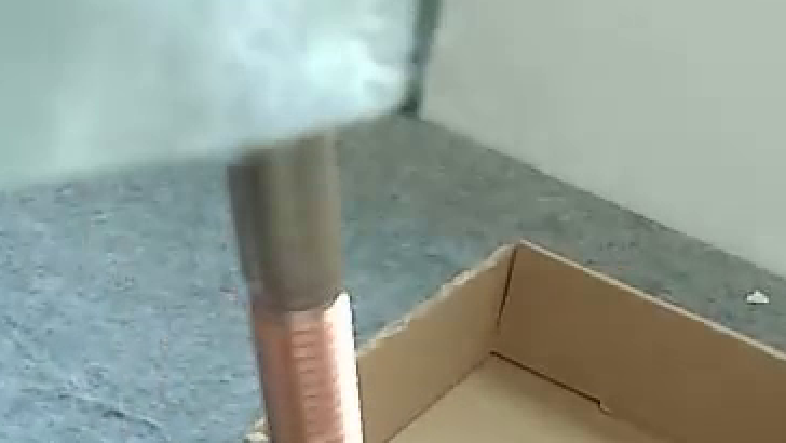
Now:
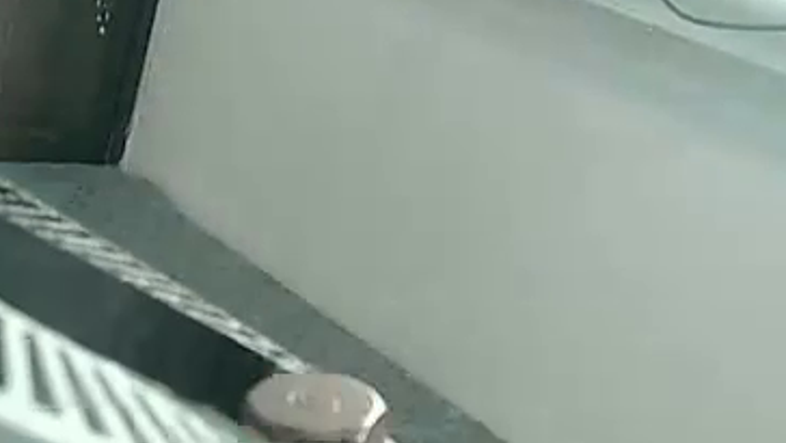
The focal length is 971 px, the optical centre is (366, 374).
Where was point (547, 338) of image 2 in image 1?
[583, 49]
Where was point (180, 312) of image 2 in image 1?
moved
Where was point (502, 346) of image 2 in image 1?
[535, 72]
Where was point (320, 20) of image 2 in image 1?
out of view
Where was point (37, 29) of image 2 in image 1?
out of view
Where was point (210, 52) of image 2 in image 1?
out of view
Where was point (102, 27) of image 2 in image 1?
out of view
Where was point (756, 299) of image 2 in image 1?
out of view
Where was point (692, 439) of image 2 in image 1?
[760, 126]
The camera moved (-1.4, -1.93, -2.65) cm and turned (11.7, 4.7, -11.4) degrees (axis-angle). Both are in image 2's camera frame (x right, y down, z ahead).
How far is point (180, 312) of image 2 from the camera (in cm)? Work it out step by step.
Same point in image 1: it moved, so can't triangulate
Estimated depth ≈ 12.5 cm
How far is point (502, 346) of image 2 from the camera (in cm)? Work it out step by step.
Same point in image 1: (535, 72)
Lens distortion: small
With the camera's turn undone = (535, 72) rotated by (-11.7, -4.7, 11.4) degrees = (484, 310)
Shift in y = 310 - 346 = -36 px
Pixels from centre = 310 - 374 = -64 px
Depth = (focal length · move down - pixels from centre · move ahead) / shift = (971 · (-1.93) - (-64) · (-2.65)) / (-36) = (-1874.03 - 169.6) / (-36) = -2043.63 / (-36) = 56.8 cm
